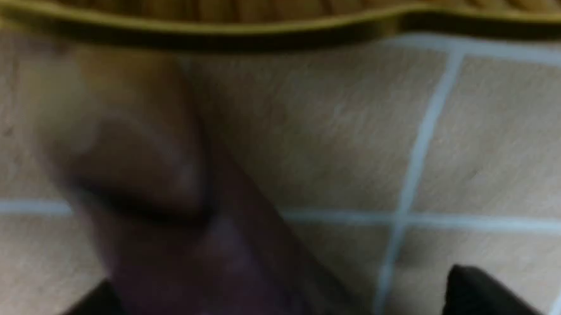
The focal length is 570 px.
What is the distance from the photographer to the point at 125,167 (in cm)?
7.2

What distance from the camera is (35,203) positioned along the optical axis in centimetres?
9.6

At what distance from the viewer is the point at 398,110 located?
10.0 centimetres

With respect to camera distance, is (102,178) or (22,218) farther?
(22,218)

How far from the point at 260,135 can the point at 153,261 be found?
1.24 inches

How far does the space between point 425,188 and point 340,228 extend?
0.02 m

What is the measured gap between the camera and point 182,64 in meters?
0.09

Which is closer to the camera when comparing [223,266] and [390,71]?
[223,266]

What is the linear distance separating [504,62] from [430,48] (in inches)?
0.58

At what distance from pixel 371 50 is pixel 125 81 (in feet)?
0.13

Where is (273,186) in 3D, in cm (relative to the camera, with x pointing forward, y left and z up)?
(10.3, 0.1, -0.5)

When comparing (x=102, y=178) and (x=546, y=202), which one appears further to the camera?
(x=546, y=202)

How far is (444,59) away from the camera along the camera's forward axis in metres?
0.10

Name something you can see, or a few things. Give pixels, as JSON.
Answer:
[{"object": "amber plate", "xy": [258, 33]}]

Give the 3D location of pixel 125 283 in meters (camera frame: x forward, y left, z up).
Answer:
(0.077, 0.021, -0.017)

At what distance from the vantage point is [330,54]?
0.09m

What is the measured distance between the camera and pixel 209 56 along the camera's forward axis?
0.291ft

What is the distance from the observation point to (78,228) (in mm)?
100
